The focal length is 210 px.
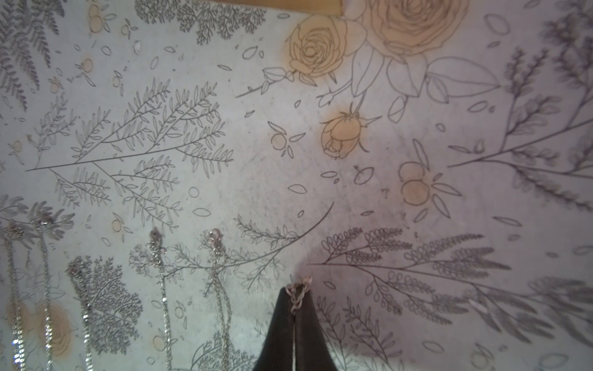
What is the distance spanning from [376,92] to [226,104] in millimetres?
73

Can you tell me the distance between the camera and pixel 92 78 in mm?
132

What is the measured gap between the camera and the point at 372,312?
3.68 inches

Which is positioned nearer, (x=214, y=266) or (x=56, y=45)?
(x=214, y=266)

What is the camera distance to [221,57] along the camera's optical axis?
10.8 centimetres

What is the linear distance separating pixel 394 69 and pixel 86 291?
0.222 meters

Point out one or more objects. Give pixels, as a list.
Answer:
- thin necklace (299,297)

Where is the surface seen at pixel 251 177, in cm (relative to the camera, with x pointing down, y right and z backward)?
(-0.2, -2.1, -10.6)

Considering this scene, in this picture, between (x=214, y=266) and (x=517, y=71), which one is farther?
(x=214, y=266)

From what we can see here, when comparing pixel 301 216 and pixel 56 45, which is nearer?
pixel 301 216

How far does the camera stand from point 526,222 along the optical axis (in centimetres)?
7.8

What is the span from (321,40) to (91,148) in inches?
6.08

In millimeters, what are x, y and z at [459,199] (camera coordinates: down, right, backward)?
(7, 67, -83)

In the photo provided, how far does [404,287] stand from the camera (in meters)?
0.090

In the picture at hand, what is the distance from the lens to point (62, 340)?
0.149 meters

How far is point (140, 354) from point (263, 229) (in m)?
0.115

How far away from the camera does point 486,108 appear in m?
0.080

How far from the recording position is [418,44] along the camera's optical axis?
0.085 m
